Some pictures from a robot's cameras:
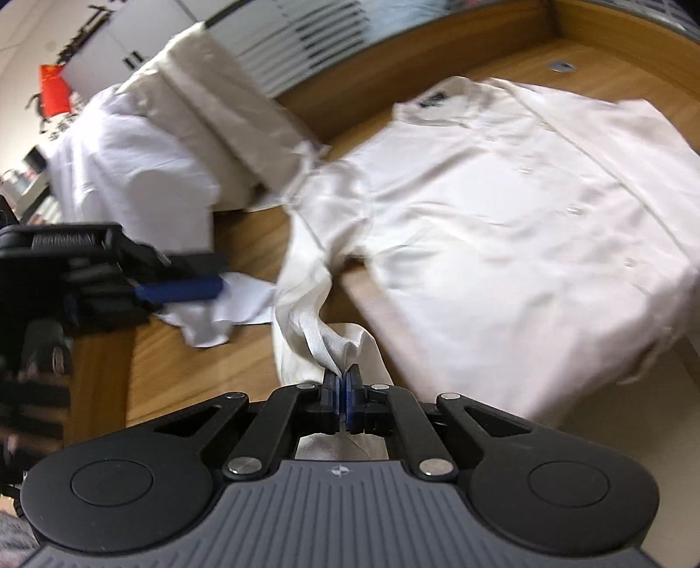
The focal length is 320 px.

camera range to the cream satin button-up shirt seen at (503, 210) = 309 millimetres
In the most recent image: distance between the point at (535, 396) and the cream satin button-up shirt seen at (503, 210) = 196 millimetres
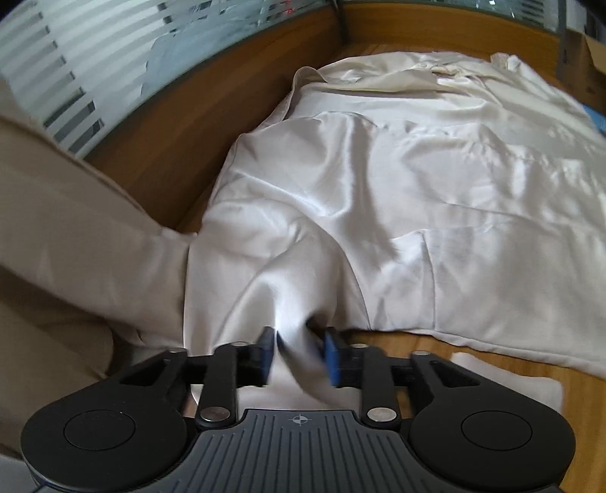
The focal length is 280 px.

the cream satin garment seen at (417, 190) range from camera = 204 millimetres
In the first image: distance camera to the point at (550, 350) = 225 millimetres
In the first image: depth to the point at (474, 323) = 263 millimetres
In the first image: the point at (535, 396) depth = 209 millimetres
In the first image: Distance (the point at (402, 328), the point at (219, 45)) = 511 millimetres
